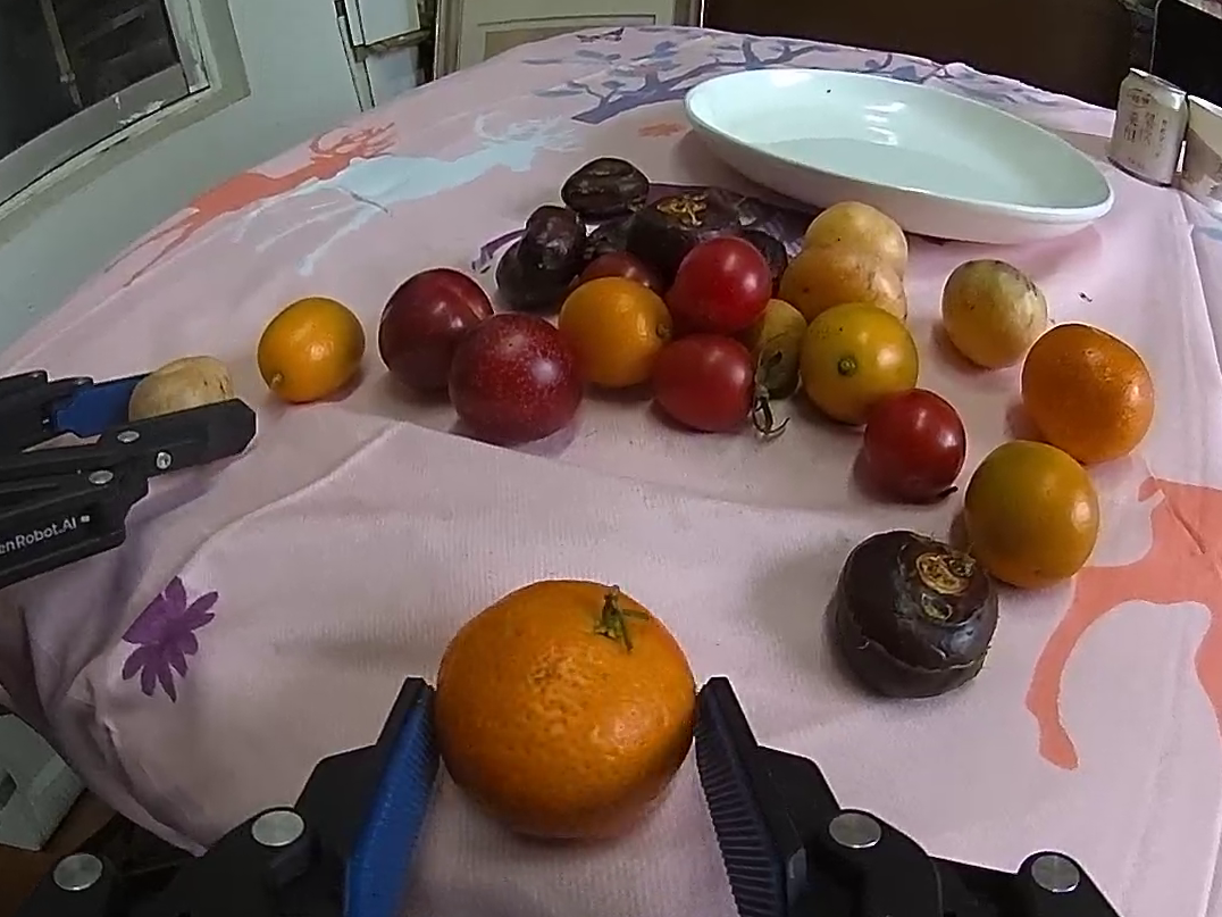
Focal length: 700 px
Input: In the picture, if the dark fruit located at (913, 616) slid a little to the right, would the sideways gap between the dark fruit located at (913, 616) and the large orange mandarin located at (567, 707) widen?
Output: Yes.
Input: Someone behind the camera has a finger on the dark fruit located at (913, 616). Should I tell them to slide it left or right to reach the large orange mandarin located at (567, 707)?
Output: Left.
